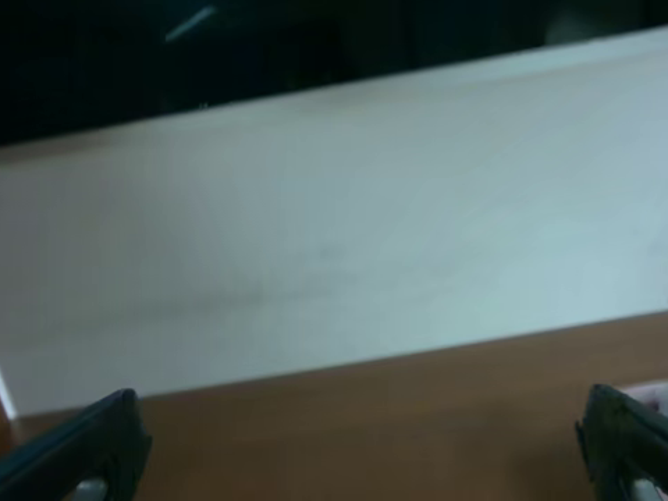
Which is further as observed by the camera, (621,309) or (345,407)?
(621,309)

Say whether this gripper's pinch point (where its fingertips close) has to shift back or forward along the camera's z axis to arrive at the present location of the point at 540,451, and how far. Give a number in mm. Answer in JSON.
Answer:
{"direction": "forward", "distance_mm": 318}

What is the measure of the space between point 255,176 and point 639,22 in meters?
0.566

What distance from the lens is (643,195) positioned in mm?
593

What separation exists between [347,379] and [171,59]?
19.67 inches

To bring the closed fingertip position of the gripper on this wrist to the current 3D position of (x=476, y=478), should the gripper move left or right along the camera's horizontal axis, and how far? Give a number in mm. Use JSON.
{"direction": "right", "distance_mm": 123}

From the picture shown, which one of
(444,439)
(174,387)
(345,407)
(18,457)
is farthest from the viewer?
(174,387)

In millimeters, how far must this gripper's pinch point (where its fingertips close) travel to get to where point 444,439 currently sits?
413

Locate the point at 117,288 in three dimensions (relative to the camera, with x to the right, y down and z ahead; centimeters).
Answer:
(-29.9, 5.3, 64.9)

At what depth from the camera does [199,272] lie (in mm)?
639

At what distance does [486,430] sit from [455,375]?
12.0cm

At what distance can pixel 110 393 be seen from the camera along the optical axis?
0.685 metres

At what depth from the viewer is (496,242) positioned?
0.616 meters

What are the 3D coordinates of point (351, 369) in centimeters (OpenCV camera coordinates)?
(2.6, 16.9, 64.1)

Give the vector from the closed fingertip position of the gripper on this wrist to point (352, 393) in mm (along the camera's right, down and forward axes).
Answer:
(19, 150, 487)

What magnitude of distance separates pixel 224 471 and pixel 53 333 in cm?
35.7

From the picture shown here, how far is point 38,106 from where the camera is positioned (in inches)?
25.92

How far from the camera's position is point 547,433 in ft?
1.423

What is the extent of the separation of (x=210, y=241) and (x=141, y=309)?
0.468 ft

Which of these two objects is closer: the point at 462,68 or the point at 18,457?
the point at 18,457

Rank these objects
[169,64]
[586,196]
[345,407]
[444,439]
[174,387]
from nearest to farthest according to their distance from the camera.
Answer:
[444,439] → [345,407] → [586,196] → [169,64] → [174,387]

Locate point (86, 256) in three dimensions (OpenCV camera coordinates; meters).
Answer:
(-0.336, 0.009, 0.641)

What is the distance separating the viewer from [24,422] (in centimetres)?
67.6

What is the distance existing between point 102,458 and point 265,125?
0.550 meters

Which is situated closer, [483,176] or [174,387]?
[483,176]

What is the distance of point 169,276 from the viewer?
2.107ft

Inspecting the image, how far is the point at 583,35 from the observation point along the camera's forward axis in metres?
0.596
